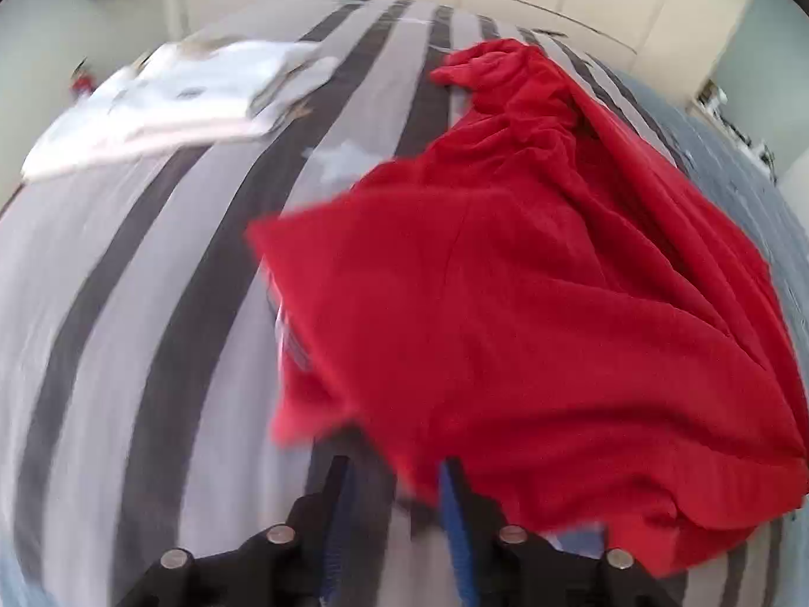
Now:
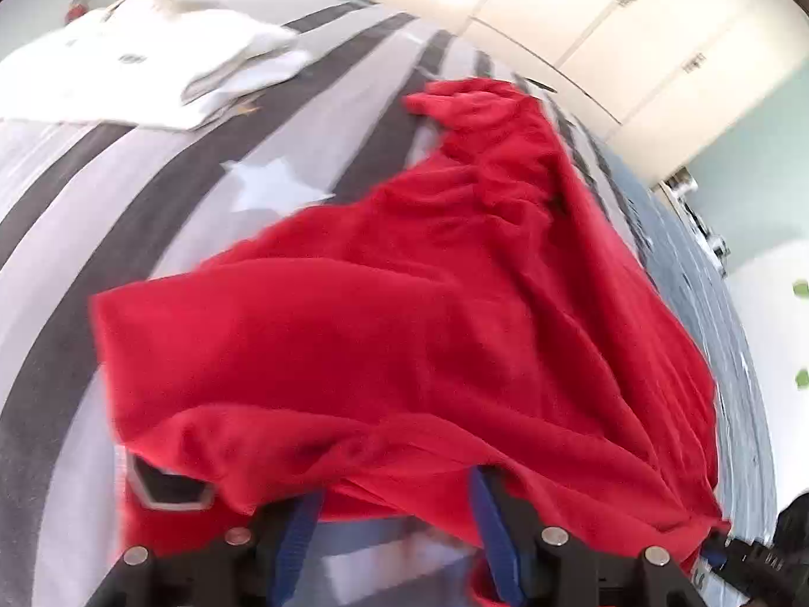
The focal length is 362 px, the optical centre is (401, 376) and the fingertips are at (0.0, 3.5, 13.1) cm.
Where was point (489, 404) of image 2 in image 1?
[558, 281]
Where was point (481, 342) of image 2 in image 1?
[541, 230]
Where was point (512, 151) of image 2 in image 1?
[529, 93]
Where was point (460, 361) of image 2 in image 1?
[527, 251]
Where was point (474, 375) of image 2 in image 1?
[540, 261]
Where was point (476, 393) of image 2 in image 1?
[546, 275]
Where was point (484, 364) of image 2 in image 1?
[547, 249]
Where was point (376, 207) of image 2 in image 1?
[434, 158]
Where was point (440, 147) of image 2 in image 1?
[472, 106]
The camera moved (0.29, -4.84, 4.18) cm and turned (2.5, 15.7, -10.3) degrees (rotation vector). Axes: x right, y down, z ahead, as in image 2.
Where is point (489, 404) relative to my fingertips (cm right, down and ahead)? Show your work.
In image 1: (558, 281)
Lens distortion: too large to triangulate
Depth ≈ 15.6 cm
Right of the camera = (x − centre x) × depth ÷ focal length = (489 − 401) × 15.6 ÷ 362 = 3.8 cm
Down from the camera = (y − centre y) × depth ÷ focal length = (404 − 376) × 15.6 ÷ 362 = 1.2 cm
From the fingertips = (right, down, depth) − fingertips = (3.8, 1.2, 15.6) − (0.0, 3.5, 13.1) = (3.8, -2.3, 2.5) cm
Between the fingers? no
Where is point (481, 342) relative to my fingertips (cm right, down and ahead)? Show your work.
In image 1: (541, 230)
Lens distortion: too large to triangulate
Depth ≈ 16.2 cm
Right of the camera = (x − centre x) × depth ÷ focal length = (481 − 401) × 16.2 ÷ 362 = 3.6 cm
Down from the camera = (y − centre y) × depth ÷ focal length = (342 − 376) × 16.2 ÷ 362 = -1.5 cm
From the fingertips = (right, down, depth) − fingertips = (3.6, -1.5, 16.2) − (0.0, 3.5, 13.1) = (3.6, -5.0, 3.1) cm
Between the fingers? no
